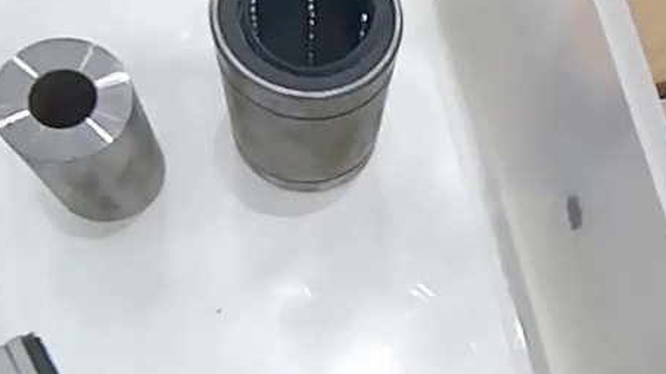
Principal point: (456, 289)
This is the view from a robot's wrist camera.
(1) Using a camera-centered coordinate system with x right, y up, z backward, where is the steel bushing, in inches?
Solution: (-3.8, 1.7, -7.5)
